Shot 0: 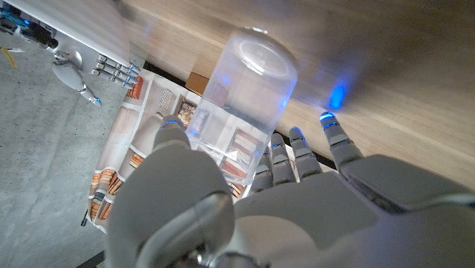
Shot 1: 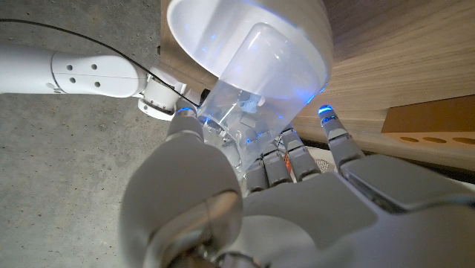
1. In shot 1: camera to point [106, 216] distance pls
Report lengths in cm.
The depth is 68.9 cm.
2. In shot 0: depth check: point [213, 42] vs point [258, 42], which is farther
Point [213, 42] is the farther one.
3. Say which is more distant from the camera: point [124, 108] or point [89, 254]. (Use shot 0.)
That would be point [89, 254].
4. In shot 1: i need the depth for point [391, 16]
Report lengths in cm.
About 12.9 cm.
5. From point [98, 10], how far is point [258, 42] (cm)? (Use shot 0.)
Just about 19.0 cm.
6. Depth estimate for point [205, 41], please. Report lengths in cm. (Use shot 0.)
Around 18.1 cm.
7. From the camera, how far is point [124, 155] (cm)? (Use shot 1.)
68.6 cm from the camera.
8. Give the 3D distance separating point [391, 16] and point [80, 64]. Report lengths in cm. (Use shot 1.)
Around 44.7 cm.
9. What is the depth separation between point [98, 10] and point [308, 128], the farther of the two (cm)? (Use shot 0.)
by 13.8 cm
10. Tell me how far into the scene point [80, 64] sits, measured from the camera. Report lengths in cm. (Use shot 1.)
The depth is 30.2 cm.
